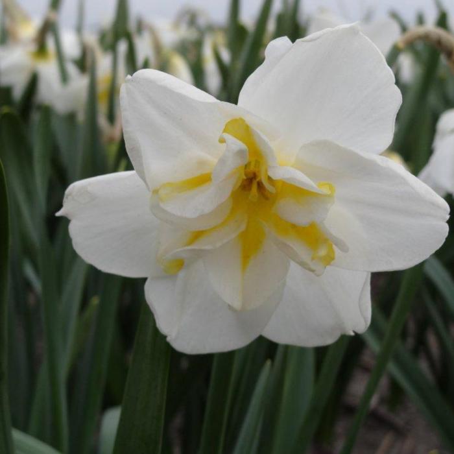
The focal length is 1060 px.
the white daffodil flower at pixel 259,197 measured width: 76 mm
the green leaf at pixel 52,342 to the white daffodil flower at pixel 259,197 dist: 118 mm
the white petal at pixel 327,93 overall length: 37 mm
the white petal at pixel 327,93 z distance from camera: 246 mm
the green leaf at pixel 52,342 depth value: 339 mm
